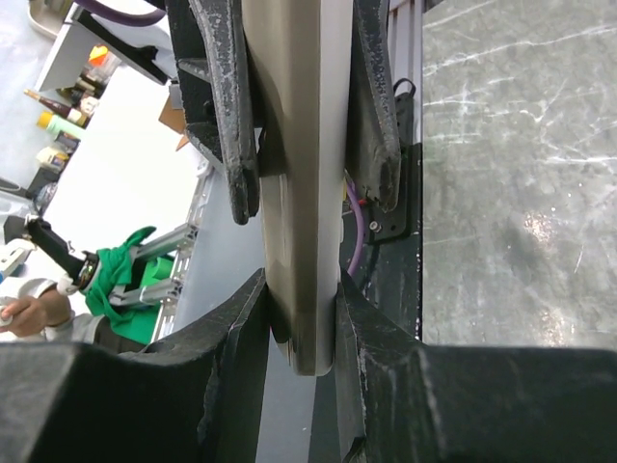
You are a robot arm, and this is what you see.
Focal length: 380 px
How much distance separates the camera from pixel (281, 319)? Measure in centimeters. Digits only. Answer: 12
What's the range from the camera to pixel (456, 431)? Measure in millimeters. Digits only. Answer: 29
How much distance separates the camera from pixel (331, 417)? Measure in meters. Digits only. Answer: 0.36
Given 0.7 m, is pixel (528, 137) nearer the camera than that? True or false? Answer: True
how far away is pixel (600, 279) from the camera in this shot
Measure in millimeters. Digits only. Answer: 261
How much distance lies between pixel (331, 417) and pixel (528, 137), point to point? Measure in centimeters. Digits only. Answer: 32
